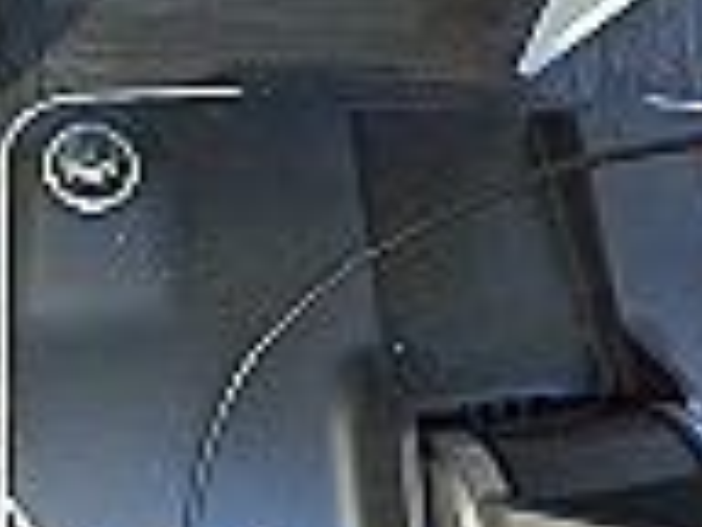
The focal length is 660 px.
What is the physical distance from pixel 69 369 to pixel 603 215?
39.8 centimetres

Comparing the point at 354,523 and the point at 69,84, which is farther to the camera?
the point at 69,84

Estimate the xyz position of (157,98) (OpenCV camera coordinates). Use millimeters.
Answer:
(-127, -108, 438)

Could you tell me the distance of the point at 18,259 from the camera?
1.265 ft

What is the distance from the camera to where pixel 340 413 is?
411 mm

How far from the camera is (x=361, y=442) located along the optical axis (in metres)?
0.401

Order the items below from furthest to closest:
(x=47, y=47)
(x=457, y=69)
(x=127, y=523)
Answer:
(x=457, y=69) → (x=47, y=47) → (x=127, y=523)

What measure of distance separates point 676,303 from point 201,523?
387mm

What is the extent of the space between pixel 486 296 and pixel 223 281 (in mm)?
202

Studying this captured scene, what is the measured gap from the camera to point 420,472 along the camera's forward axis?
14.83 inches

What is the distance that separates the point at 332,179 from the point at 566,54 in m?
0.545

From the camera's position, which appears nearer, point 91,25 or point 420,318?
point 420,318

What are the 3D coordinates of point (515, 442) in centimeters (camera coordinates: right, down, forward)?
(9.4, 10.2, 36.8)

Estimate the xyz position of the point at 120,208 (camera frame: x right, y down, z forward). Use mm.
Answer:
(-143, -34, 410)

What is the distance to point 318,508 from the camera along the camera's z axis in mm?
390

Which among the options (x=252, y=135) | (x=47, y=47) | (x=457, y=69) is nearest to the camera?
(x=252, y=135)

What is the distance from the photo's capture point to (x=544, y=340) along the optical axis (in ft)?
1.638

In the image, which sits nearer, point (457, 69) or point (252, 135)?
point (252, 135)

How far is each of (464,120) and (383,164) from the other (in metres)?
0.090

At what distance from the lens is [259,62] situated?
2.416ft

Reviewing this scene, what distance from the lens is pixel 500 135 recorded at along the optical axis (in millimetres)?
564

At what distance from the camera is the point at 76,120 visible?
0.412m

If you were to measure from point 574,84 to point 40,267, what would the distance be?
711 millimetres
